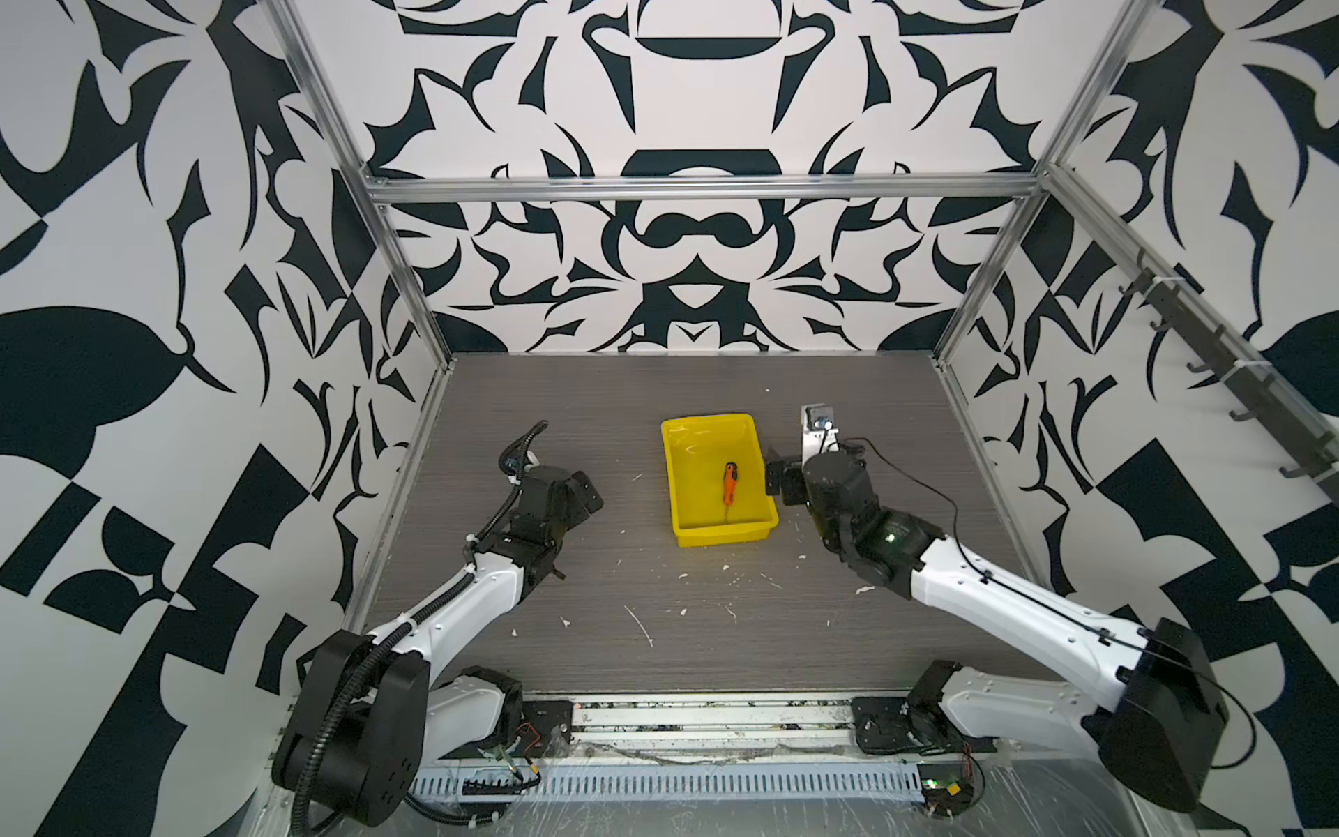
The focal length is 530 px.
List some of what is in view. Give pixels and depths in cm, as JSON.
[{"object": "black corrugated cable hose", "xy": [466, 568], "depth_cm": 57.9}]
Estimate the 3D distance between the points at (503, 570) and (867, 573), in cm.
40.0
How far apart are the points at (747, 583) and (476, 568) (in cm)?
48.2
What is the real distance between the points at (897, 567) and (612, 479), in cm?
59.1
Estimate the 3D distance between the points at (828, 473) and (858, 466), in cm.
3.3
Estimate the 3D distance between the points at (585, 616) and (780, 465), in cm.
41.4
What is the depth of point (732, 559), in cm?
92.1
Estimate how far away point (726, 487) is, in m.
1.003
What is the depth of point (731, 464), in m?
1.013
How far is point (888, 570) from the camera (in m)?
0.561
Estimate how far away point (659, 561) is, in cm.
92.4
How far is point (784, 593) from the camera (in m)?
0.878
